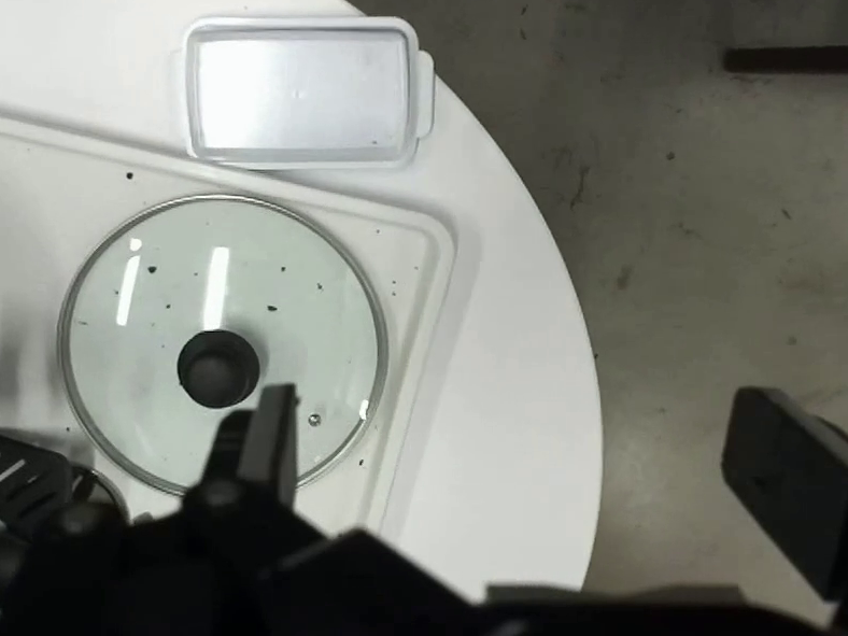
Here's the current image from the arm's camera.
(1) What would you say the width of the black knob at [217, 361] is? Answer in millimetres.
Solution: 55 mm
